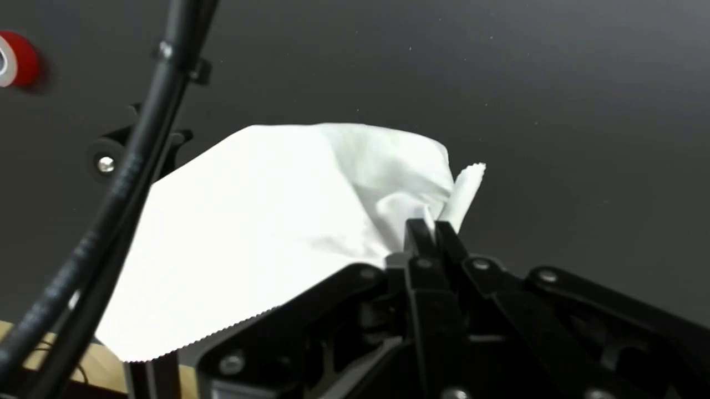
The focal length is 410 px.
How far does the camera sit from pixel (x=624, y=233)?

Around 40.7 cm.

Between pixel (x=592, y=144) and pixel (x=3, y=301), which is nearer the lens?

Pixel (x=592, y=144) is closer.

camera to pixel (x=475, y=250) distance pls

Roughly 43.1 cm from the viewpoint.

How far is pixel (x=3, y=301) located from pixel (x=624, y=233)?

Approximately 74.4 cm.

Compare the depth of pixel (x=11, y=205) and pixel (x=680, y=347). Which is farther?

Pixel (x=11, y=205), by depth.

How far is pixel (x=75, y=147) from me, looking through this camera?

Roughly 43.9 cm.

